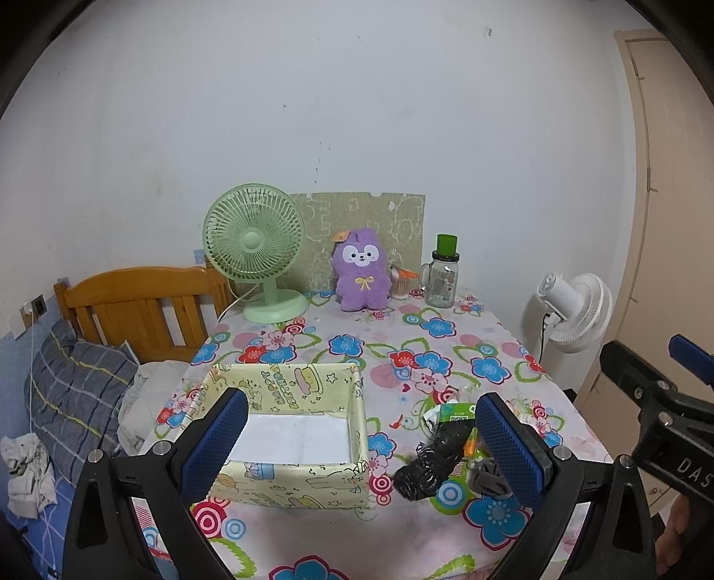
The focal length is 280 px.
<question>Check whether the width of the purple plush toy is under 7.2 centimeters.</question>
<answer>no</answer>
